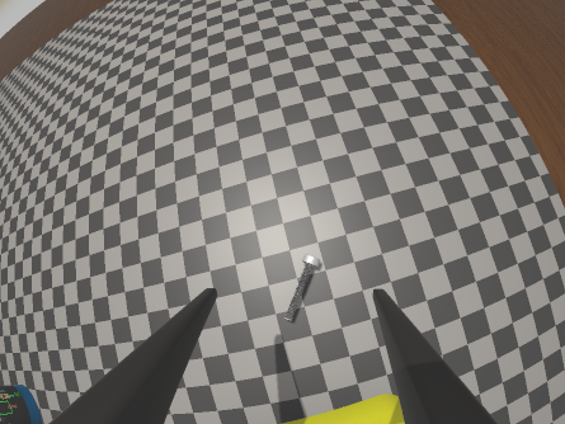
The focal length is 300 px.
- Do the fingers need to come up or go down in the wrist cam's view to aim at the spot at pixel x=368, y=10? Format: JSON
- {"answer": "up"}
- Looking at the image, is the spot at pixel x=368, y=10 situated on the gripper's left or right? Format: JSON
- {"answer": "right"}
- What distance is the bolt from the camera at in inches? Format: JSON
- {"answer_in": 7.6}
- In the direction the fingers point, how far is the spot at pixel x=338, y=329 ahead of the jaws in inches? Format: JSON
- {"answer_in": 2.1}
